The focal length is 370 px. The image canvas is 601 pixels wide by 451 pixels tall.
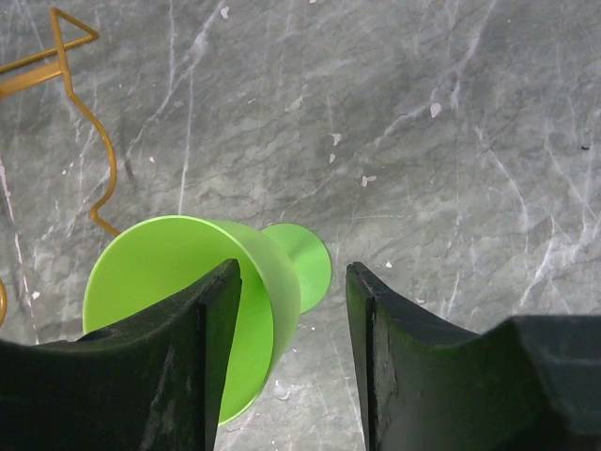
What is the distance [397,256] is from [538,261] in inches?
3.93

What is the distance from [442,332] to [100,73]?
376 mm

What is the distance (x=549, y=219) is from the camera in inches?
10.38

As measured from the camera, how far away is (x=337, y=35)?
0.294m

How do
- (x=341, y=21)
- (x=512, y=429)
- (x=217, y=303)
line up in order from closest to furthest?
(x=512, y=429)
(x=217, y=303)
(x=341, y=21)

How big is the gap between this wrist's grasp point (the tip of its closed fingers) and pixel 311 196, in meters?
0.153

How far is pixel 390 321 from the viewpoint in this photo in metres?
0.083

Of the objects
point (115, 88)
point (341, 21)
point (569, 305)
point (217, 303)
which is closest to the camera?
point (217, 303)

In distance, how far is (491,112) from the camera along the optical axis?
271mm

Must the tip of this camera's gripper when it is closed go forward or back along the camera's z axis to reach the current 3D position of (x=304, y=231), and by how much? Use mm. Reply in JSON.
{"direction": "forward", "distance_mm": 148}

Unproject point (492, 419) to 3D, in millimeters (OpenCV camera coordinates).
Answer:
(20, 21, 40)

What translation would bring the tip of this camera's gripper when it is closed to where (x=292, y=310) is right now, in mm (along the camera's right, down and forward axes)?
(-4, 22, 16)

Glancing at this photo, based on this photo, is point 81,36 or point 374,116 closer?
point 374,116

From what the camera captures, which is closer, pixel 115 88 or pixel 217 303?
pixel 217 303

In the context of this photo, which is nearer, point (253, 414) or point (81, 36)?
point (253, 414)

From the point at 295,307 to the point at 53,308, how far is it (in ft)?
0.977

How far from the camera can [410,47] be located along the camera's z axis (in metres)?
0.283

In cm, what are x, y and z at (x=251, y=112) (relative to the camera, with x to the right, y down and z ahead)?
(-4.7, -9.2, 30.8)

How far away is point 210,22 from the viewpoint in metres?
0.315

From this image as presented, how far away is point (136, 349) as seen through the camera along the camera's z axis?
0.204 feet

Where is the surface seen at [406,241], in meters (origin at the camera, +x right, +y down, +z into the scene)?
(0.076, 0.014, 0.284)

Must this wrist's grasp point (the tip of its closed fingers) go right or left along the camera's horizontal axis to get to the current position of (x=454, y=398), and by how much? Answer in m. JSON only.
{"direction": "right", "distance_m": 0.023}

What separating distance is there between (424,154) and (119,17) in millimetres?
298

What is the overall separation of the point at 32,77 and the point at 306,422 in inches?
13.97

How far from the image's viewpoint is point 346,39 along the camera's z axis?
292mm

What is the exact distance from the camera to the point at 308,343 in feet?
0.980

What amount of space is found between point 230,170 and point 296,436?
227mm
